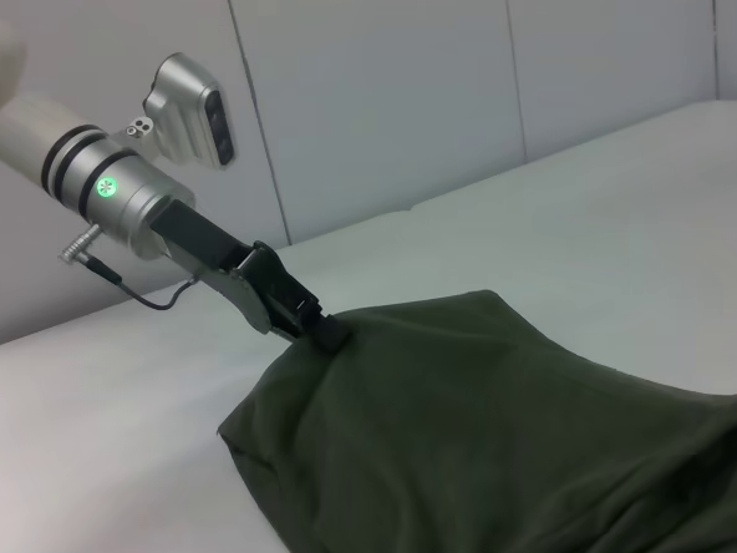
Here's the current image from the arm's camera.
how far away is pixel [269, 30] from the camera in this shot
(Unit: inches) Its depth is about 34.6 inches.
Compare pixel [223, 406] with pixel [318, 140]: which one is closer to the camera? Pixel [223, 406] is closest.
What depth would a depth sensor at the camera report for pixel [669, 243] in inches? Depth: 27.3 inches.
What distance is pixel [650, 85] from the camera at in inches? Around 46.4 inches.
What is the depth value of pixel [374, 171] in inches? Somewhere near 39.1 inches.
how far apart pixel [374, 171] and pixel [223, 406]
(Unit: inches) roughly 19.4 inches
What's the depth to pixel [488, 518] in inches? 14.4 inches from the camera.
